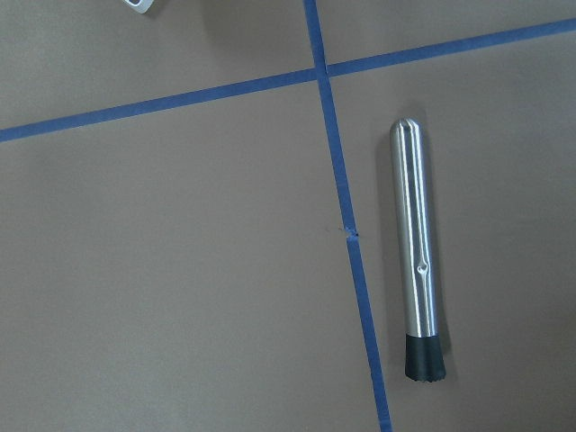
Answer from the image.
(1) What's the range from the camera to the steel muddler at column 418, row 261? No need to be exact. Spell it out.
Solution: Thirty-three centimetres.
(2) For this image, determine the depth of point column 360, row 110. No need to be exact. Spell it out.
Solution: Thirty-four centimetres.
(3) How far is point column 38, row 348 away from the steel muddler at column 418, row 261? No need to be exact. Spell it out.
Solution: Thirty-three centimetres.
